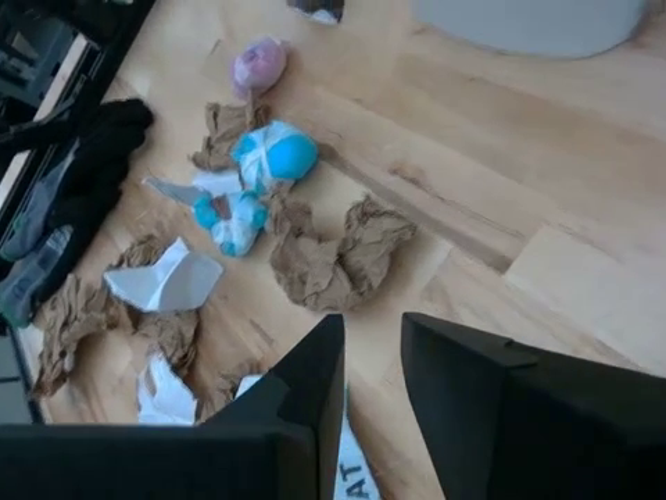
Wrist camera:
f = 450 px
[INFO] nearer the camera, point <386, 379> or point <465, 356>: Point <465, 356>.
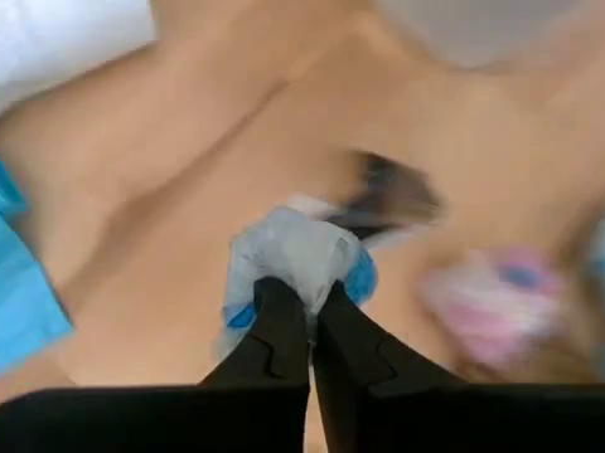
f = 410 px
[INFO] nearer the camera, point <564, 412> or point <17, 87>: Point <564, 412>.
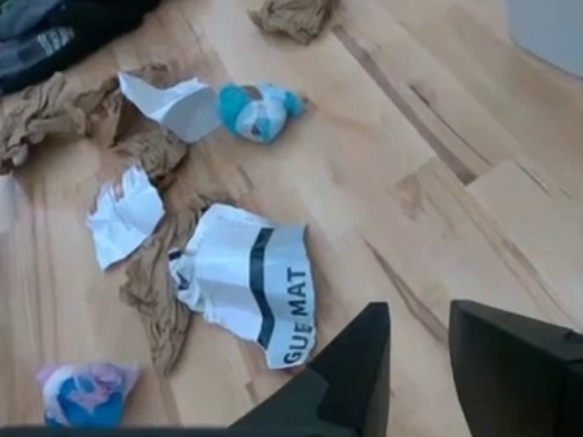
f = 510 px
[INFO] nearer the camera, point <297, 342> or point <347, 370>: Point <347, 370>.
